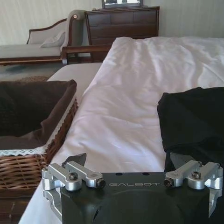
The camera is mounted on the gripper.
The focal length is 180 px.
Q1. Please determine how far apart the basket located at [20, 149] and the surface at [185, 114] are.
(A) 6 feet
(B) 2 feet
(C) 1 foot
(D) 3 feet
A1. C

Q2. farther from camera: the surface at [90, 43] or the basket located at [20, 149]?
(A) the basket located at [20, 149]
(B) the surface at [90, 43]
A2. B

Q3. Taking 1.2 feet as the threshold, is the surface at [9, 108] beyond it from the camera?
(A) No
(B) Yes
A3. B

